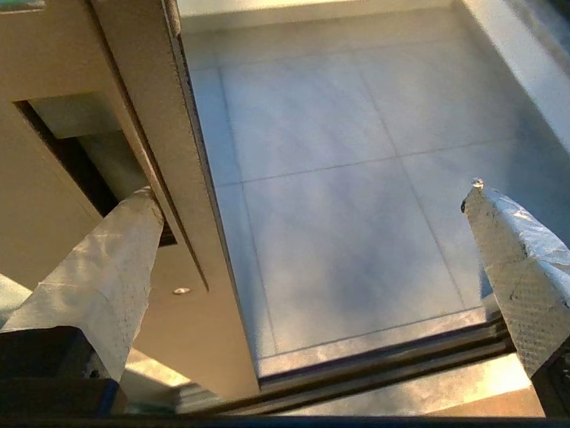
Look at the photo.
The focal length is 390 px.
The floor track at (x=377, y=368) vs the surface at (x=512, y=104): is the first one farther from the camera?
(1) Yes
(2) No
2
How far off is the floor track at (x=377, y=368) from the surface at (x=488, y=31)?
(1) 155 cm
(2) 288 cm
1
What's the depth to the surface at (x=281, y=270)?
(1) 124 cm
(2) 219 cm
1
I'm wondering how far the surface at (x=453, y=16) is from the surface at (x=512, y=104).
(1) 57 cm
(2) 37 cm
1
